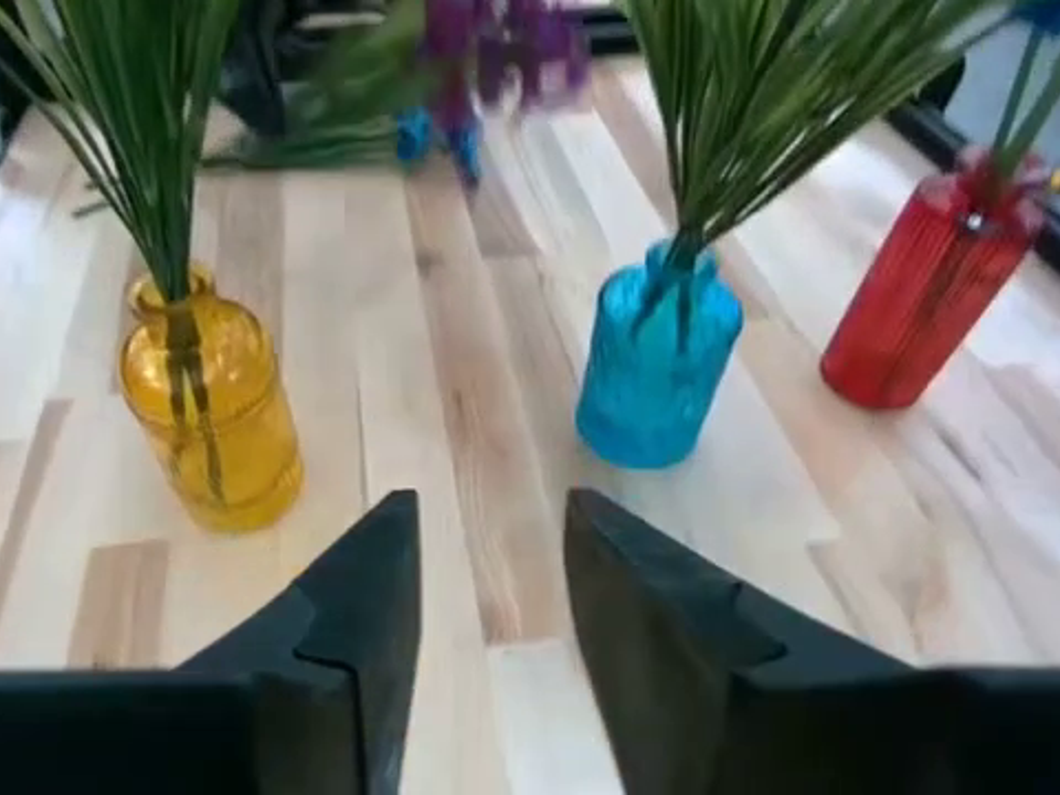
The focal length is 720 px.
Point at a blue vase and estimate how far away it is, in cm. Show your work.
Pixel: (656, 363)
Edges: (593, 330), (721, 379)
Apparent size = sqrt((721 - 593)**2 + (379 - 330)**2) = 137 px
Physical size ~ 6.1 cm
Distance = focal length * physical size / apparent size = 720 * 6.1 / 137 = 32.1 cm
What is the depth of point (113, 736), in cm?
3.5
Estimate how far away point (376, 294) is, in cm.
45.5
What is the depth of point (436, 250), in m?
0.485
